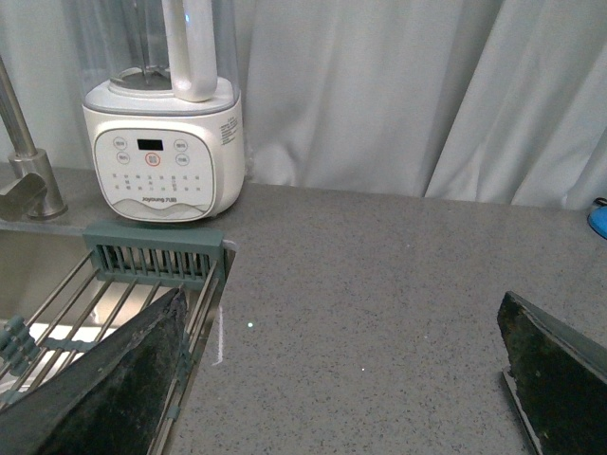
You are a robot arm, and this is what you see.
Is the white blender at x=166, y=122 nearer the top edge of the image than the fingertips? yes
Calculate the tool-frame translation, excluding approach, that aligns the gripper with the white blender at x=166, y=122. 174 mm left; 45 mm down
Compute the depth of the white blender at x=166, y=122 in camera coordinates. about 452 mm
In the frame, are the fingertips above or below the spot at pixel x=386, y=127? below
